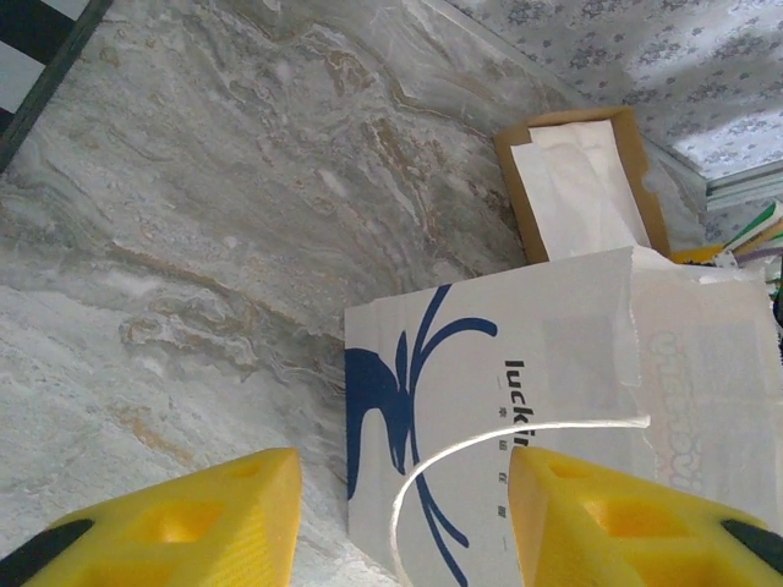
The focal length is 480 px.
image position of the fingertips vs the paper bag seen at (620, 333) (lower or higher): Lower.
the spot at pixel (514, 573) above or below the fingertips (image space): Below.
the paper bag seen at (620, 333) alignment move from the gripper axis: 3in right; 1in down.
